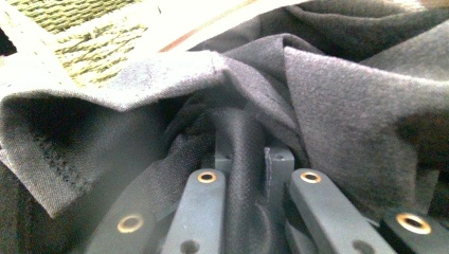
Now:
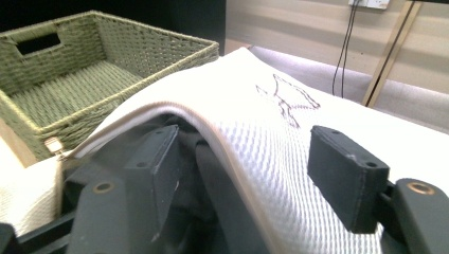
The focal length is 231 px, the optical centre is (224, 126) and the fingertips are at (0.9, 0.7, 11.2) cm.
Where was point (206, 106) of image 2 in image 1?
out of view
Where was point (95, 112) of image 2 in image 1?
[124, 23]
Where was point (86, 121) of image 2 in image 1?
[113, 34]
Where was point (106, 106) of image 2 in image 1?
[136, 16]
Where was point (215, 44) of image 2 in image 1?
out of view
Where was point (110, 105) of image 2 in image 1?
[142, 14]
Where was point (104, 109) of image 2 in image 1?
[133, 20]
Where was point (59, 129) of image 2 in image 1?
[79, 41]
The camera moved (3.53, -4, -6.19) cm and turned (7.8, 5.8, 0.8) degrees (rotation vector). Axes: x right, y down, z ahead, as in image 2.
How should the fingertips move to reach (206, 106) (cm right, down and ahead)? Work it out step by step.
Same point in image 1: out of view, so can't triangulate
Depth ≈ 10.1 cm
Right of the camera = (x - centre x) · depth / focal length = (206 - 224) · 10.1 / 231 = -0.8 cm
Down from the camera = (y - centre y) · depth / focal length = (106 - 126) · 10.1 / 231 = -0.9 cm
From the fingertips = (right, down, depth) - fingertips = (-0.8, -0.9, 10.1) - (0.9, 0.7, 11.2) = (-1.7, -1.6, -1.1) cm
Between the fingers? no
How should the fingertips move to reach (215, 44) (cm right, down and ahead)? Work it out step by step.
Same point in image 1: out of view, so can't triangulate
Depth ≈ 34.6 cm
Right of the camera = (x - centre x) · depth / focal length = (215 - 224) · 34.6 / 231 = -1.3 cm
Down from the camera = (y - centre y) · depth / focal length = (44 - 126) · 34.6 / 231 = -12.3 cm
From the fingertips = (right, down, depth) - fingertips = (-1.3, -12.3, 34.6) - (0.9, 0.7, 11.2) = (-2.2, -13.0, 23.4) cm
Between the fingers? no
